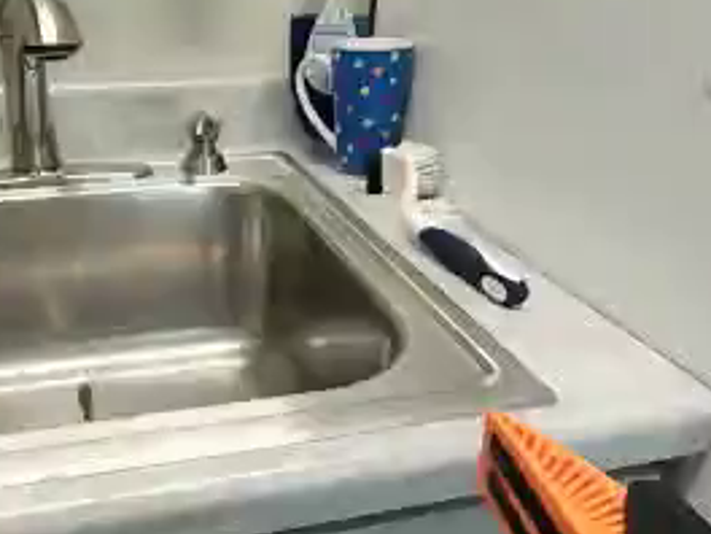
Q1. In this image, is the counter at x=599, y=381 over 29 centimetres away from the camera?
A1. yes

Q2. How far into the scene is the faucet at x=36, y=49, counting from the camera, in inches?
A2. around 18.3 inches

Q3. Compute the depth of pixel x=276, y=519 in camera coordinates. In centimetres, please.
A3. around 32.5 centimetres

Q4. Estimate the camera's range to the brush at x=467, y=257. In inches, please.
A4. around 20.8 inches

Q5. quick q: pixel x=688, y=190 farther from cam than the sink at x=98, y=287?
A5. no

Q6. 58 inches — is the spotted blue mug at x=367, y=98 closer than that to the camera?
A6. yes

